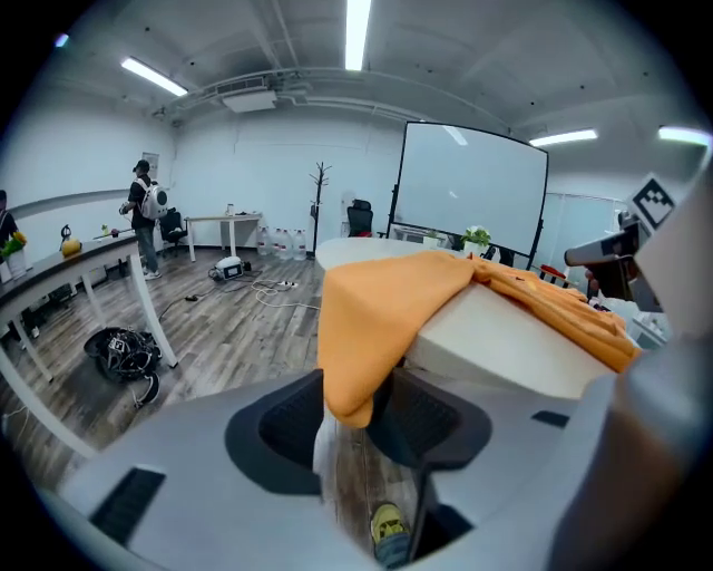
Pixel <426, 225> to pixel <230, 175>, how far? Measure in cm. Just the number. 369
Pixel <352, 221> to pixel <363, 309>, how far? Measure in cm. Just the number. 271
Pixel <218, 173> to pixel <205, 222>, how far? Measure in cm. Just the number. 108
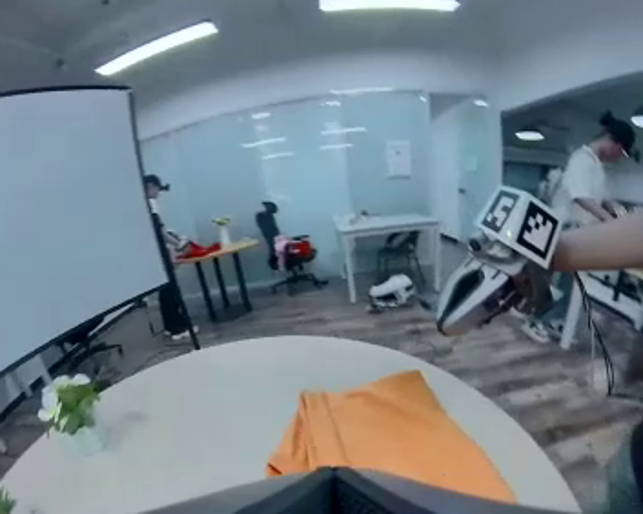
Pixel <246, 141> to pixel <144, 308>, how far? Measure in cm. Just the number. 279
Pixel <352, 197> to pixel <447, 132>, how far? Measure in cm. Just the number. 176
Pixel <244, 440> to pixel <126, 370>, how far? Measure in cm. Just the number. 242
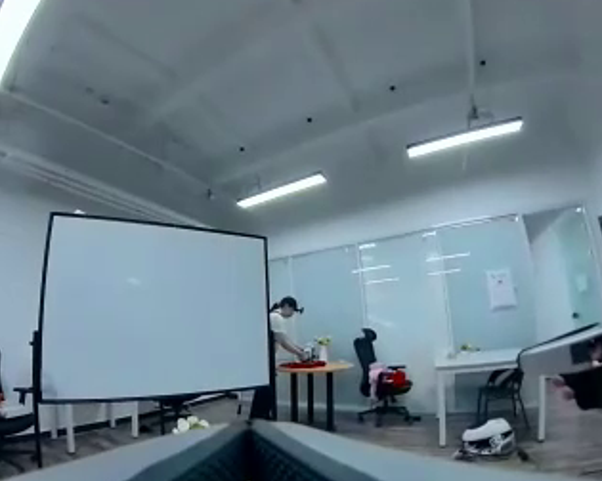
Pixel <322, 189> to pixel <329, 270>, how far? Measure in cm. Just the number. 132
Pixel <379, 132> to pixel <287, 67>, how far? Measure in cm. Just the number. 153
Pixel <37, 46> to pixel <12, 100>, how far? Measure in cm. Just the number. 60
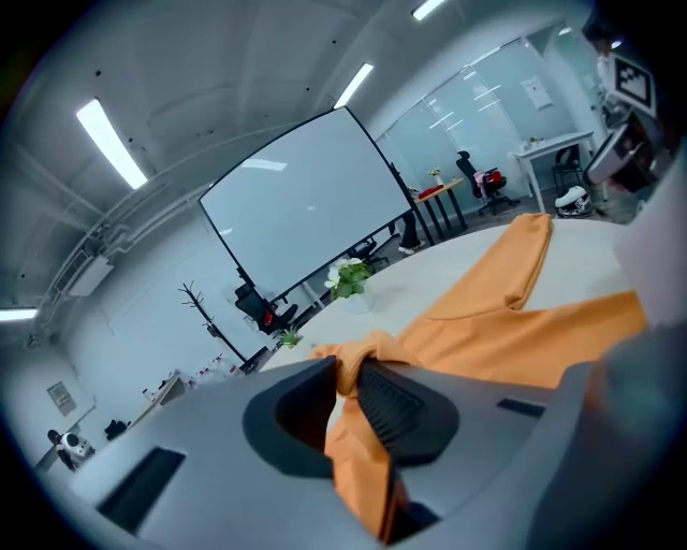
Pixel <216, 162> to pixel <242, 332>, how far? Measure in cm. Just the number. 311
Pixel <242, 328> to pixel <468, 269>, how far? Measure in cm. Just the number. 294
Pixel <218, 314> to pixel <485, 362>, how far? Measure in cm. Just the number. 304
